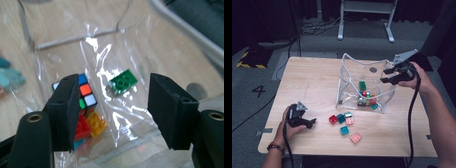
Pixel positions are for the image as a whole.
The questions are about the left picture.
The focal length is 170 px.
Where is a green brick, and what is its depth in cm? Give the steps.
Pixel: (123, 82)
Edge pixels: (108, 92), (133, 75)
Size in pixels = √((133 - 108)² + (92 - 75)²) = 30 px
Real size ≈ 5.7 cm
Distance = focal length · real size / size in pixels = 170 · 5.7 / 30 = 32.3 cm
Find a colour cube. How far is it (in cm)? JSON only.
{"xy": [83, 94], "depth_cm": 26.2}
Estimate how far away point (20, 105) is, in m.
0.296
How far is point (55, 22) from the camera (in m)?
0.382
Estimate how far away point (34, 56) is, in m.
0.339
